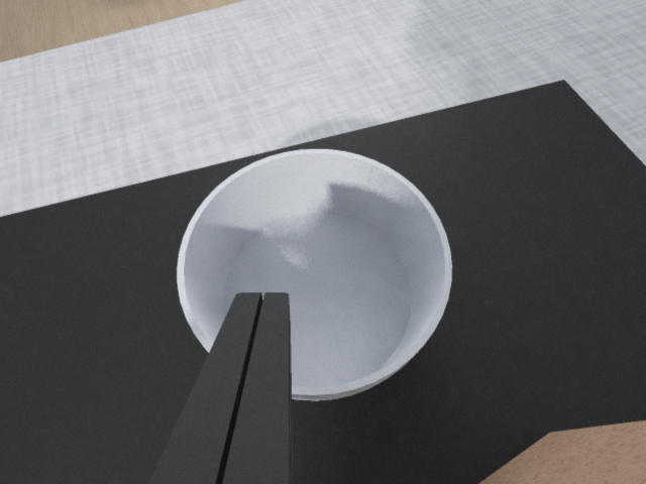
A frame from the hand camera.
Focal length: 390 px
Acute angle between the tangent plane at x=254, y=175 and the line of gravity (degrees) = 1
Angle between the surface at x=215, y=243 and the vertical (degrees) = 7
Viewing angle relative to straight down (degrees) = 29
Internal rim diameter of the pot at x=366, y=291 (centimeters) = 10
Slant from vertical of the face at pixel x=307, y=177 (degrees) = 5
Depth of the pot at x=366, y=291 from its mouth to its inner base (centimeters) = 4
